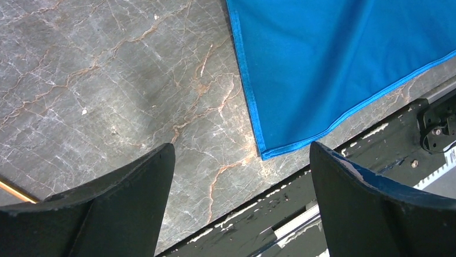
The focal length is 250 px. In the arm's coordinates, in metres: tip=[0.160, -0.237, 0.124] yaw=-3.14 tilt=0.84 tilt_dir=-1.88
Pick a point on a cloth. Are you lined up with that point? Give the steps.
Cloth: pixel (339, 36)
Going straight down, the gripper lands at: (205, 125)
Error right in the picture: about 0.158 m
Error up in the picture: about 0.099 m
Picture right, in the arm's axes = (cos(yaw), sin(yaw)) = (cos(-3.14), sin(-3.14)) = (-1.000, -0.002)
Picture up, in the arm's axes = (-sin(yaw), cos(yaw)) = (0.002, -1.000)
Move = error right * picture right + error up * picture up = 0.158 * (-1.000, -0.002) + 0.099 * (0.002, -1.000) = (-0.158, -0.099) m
Goal = tip + move = (0.160, -0.237) + (-0.158, -0.099) = (0.002, -0.336) m
Distance to move = sqrt((-0.158)^2 + (-0.099)^2) = 0.186 m
Lined up (within 0.02 m)? 0.186 >= 0.02, so no
